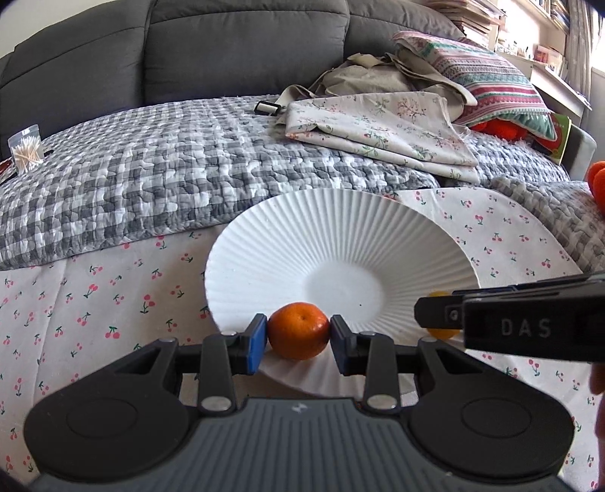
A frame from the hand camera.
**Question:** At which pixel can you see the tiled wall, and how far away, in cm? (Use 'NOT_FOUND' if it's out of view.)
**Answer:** NOT_FOUND

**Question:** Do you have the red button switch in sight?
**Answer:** No.

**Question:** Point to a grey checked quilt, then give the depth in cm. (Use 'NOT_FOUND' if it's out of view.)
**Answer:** x=132, y=178, 28 centimetres

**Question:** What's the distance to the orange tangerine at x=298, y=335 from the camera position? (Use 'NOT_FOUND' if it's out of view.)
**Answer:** I'd estimate 14 centimetres.

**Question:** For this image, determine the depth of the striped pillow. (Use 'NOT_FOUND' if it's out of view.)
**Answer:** Approximately 43 centimetres.

